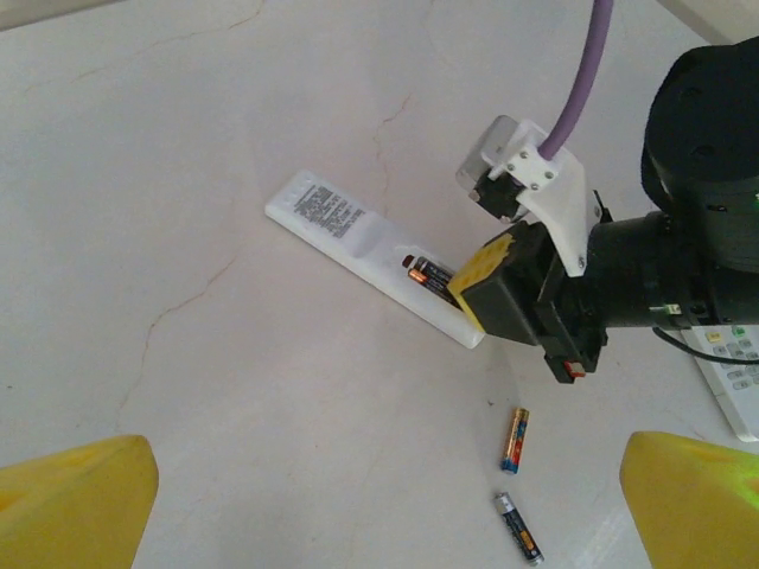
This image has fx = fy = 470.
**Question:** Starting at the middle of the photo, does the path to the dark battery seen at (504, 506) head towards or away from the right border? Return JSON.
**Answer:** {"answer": "towards"}

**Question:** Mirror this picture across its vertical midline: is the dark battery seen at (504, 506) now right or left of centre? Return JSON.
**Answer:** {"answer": "left"}

